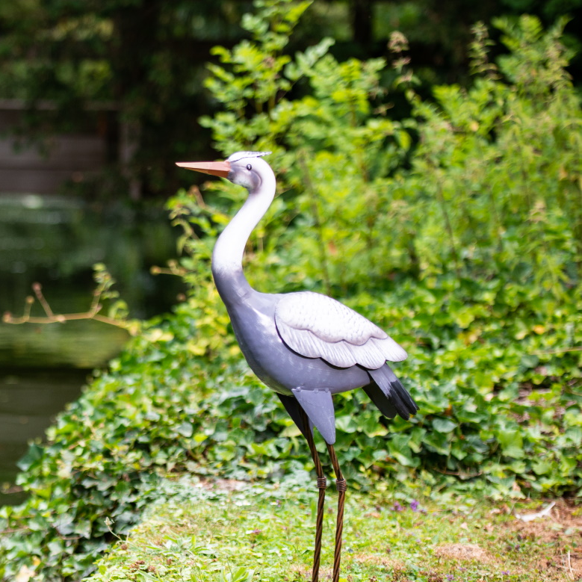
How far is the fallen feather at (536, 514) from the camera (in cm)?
903.1
